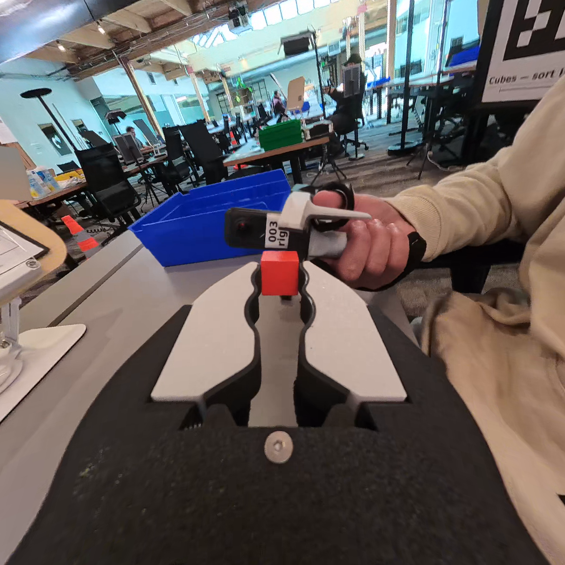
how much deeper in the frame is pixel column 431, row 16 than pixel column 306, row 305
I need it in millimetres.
around 4413 mm
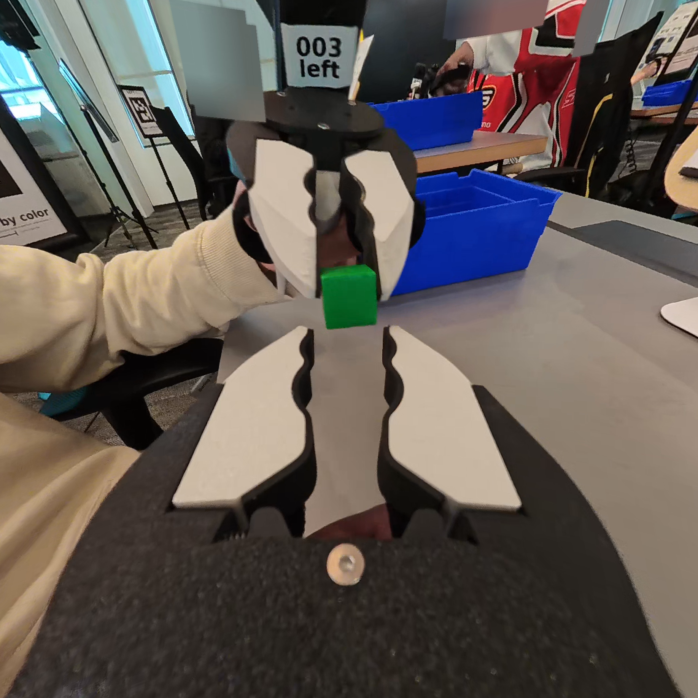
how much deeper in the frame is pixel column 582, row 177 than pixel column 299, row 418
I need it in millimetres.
around 1134 mm
